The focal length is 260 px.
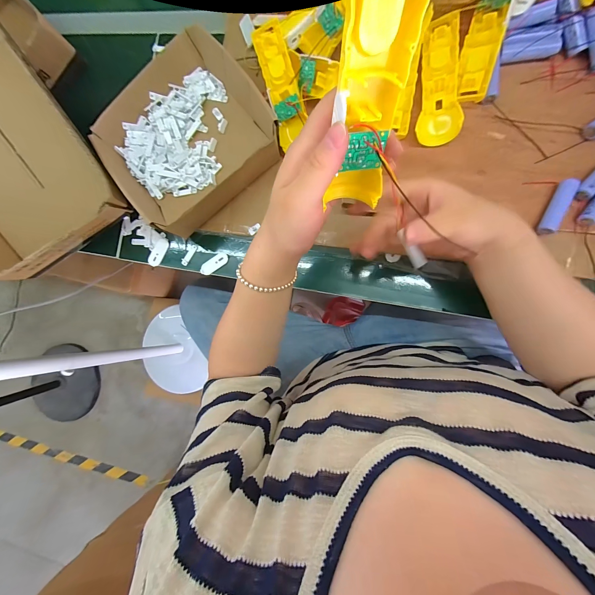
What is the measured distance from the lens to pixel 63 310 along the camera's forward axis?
50.85 inches

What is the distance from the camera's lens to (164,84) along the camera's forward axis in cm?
41.2

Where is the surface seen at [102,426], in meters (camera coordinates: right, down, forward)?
(-0.954, 0.634, 1.288)

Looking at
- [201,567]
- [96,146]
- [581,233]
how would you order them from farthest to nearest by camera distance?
[96,146] → [581,233] → [201,567]

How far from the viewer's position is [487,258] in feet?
0.876

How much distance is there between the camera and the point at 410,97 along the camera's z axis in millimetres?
343

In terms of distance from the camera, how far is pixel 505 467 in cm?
17.6

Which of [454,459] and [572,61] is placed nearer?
[454,459]

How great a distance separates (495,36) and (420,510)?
505mm

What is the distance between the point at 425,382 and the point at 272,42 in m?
0.475

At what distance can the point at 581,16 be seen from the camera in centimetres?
30.6

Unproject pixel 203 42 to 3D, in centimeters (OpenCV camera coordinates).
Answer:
(-13.4, -36.4, 37.5)

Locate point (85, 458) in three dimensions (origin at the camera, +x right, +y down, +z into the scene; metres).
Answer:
(-1.017, 0.773, 1.261)

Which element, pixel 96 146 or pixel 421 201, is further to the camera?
pixel 96 146

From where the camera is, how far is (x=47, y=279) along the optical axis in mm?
1209

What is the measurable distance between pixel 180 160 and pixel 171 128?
2.05 inches

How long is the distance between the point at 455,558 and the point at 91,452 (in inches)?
66.10

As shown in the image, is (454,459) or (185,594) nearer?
(185,594)

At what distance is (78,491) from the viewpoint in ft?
4.257

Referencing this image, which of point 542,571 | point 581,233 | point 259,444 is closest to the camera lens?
point 542,571

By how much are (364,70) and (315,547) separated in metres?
0.294

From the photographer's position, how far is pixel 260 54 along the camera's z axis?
1.214 feet

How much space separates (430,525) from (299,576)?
0.086 m
